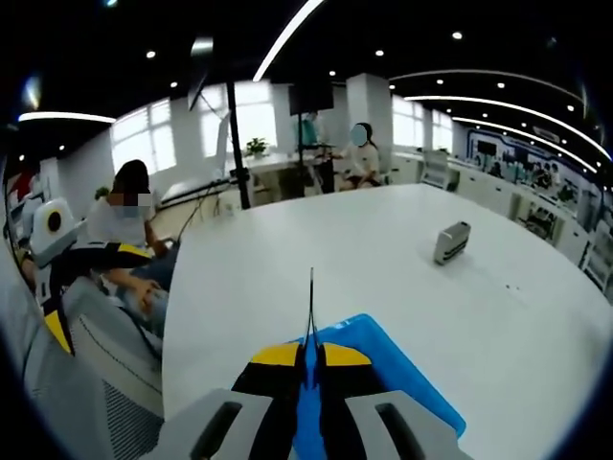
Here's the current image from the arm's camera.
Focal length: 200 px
Input: How far is the point at (x=249, y=92) from where the picture was taken, in m?
Output: 3.062 m
Input: Can you tell if the point at (x=264, y=155) is closer to the camera than the point at (x=383, y=230)? Reply YES or NO.
Output: NO
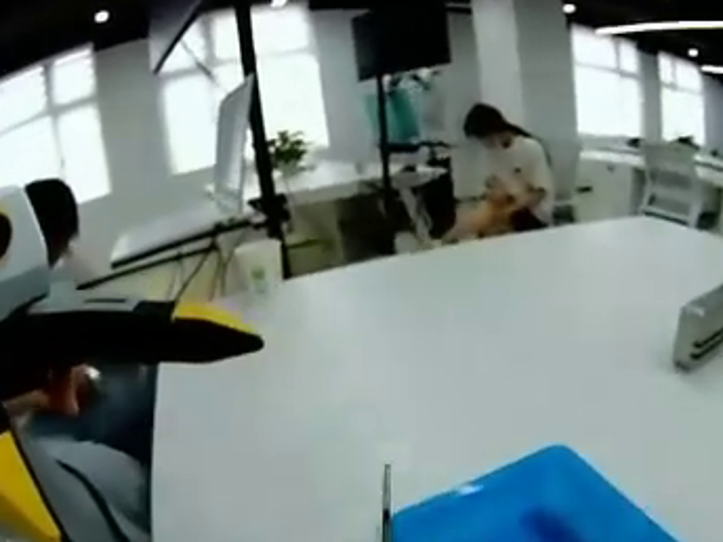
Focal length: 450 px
Input: How far is the point at (x=183, y=59) from where the picture was taken, in m?
Output: 3.578 m
Input: Can you tell if the point at (x=669, y=412) is closer to the camera than the point at (x=190, y=402)? Reply YES or NO.
Output: YES
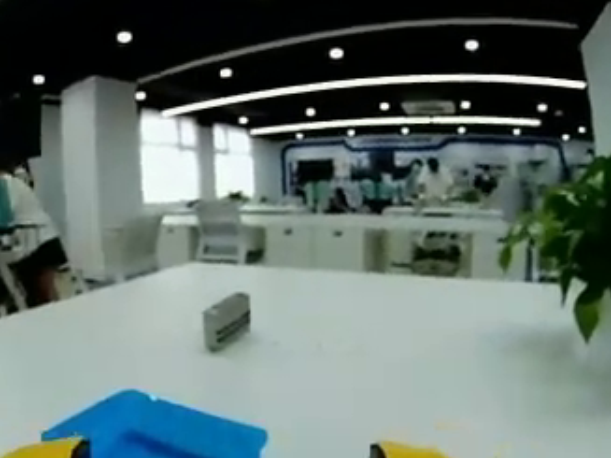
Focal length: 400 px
Input: How far is the point at (x=354, y=447) from where the picture was taken, in m?
Output: 0.350 m
Input: Can you tell if the point at (x=483, y=137) is closer to the camera than the point at (x=47, y=266)? Reply YES or NO.
Output: NO
